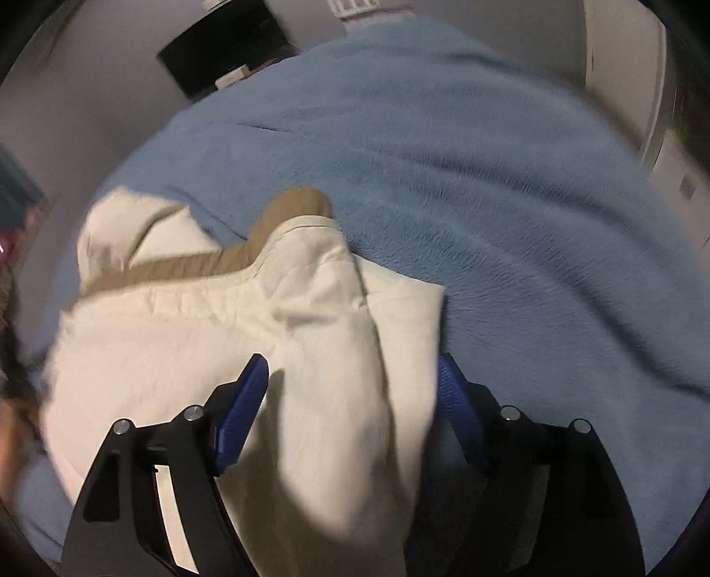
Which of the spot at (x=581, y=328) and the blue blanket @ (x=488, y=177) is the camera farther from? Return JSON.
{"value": "blue blanket @ (x=488, y=177)"}
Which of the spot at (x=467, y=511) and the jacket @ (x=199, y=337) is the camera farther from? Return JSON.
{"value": "jacket @ (x=199, y=337)"}
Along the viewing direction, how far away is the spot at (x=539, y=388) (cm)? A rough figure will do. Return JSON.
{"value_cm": 11}
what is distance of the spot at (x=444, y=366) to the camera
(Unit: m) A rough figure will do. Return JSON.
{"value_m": 0.10}
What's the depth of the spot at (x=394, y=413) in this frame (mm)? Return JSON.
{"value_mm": 107}
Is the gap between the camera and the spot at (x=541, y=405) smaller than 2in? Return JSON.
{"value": false}
